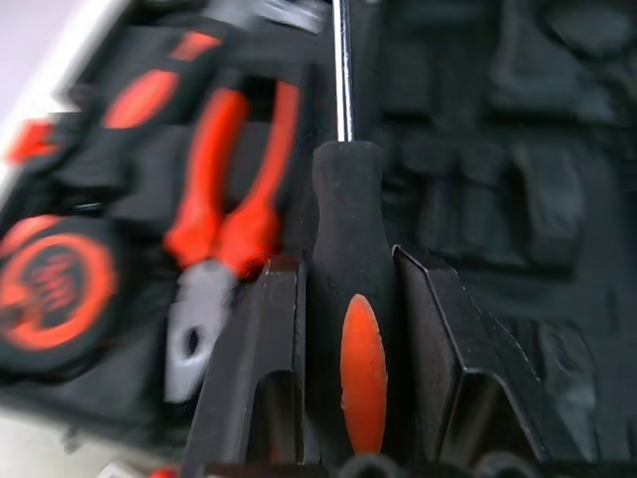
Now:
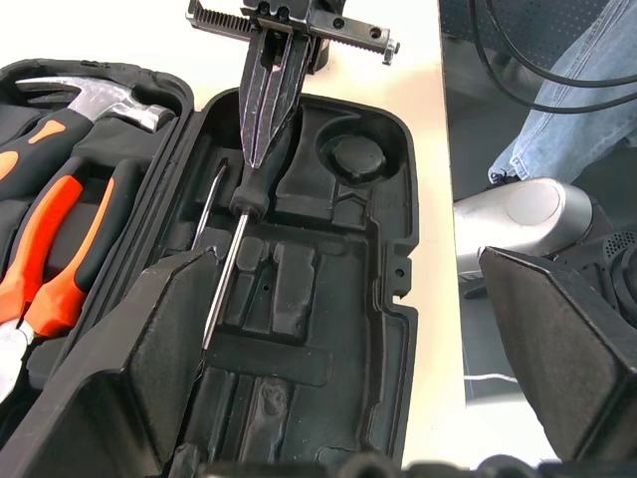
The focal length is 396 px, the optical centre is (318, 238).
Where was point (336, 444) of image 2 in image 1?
out of view
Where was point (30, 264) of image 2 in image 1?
[212, 193]
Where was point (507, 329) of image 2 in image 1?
on the gripper
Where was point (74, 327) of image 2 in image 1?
hidden
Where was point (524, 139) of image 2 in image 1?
out of view
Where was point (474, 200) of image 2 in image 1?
out of view
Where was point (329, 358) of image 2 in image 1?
[616, 301]
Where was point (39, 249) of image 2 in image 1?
[214, 177]
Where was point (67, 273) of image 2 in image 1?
[255, 200]
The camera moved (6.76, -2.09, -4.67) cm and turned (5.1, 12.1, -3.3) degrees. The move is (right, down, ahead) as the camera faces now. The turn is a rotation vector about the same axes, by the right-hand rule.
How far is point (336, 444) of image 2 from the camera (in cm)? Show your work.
Match in image 1: out of view, so can't triangulate
Depth by eye: about 18.3 cm
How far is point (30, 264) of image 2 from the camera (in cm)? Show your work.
Match in image 1: (212, 193)
Lens distortion: small
With the camera's turn undone = (212, 193) rotated by (-5.1, -12.1, 3.3) degrees = (119, 217)
Parallax in x = 119 - 30 = 89 px
Pixels from centre = 119 - 318 = -199 px
Depth = (focal length * move right - pixels from centre * move ahead) / parallax = (396 * 6.76 - (-199) * (-4.67)) / 89 = (2676.96 - 929.33) / 89 = 1747.63 / 89 = 19.6 cm
